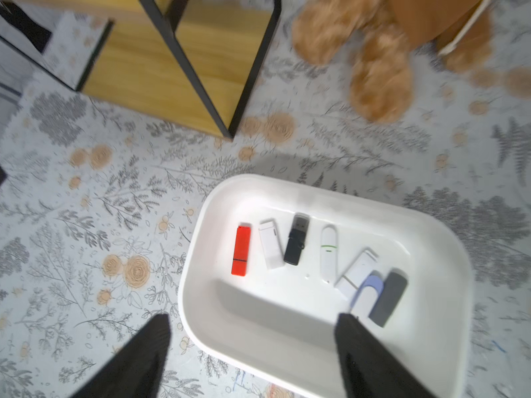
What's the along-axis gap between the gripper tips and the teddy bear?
approximately 0.256 meters
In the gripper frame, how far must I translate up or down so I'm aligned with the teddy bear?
up: 0.140 meters
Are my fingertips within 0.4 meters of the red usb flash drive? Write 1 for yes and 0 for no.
1
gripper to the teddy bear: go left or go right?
right
